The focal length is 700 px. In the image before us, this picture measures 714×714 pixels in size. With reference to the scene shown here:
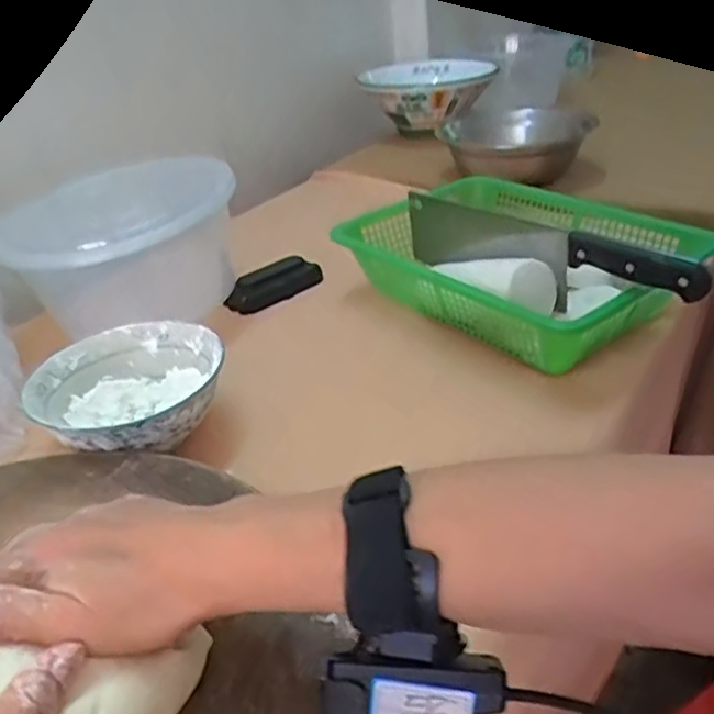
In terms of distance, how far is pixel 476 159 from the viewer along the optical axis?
2.912 feet

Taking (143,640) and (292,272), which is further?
(292,272)

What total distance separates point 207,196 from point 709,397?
1.140 meters

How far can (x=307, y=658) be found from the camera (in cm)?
33.4

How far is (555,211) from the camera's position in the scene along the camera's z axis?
2.481ft

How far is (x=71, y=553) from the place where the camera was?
0.300 metres

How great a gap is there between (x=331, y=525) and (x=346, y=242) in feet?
1.492

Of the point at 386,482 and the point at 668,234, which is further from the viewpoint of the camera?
the point at 668,234

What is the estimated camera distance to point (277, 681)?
327 mm

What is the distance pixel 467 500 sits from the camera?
25.9 centimetres

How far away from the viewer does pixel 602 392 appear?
0.589m

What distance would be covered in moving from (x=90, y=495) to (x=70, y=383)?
0.518 feet

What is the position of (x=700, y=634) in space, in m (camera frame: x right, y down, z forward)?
(0.114, 0.092, 0.234)

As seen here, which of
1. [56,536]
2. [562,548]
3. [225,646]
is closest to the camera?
[562,548]

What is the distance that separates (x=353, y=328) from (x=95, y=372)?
227mm

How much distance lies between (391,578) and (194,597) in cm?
8.3

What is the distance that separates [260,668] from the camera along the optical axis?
33.3cm

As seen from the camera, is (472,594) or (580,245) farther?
(580,245)

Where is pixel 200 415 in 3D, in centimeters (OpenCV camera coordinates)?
(-11.5, 4.3, 51.7)

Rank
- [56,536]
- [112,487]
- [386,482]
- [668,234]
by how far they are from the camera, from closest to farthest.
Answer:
[386,482], [56,536], [112,487], [668,234]

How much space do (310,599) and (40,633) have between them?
0.108 m

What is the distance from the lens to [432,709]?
10.90 inches

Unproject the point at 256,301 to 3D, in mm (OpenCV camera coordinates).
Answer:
(-107, -59, 751)
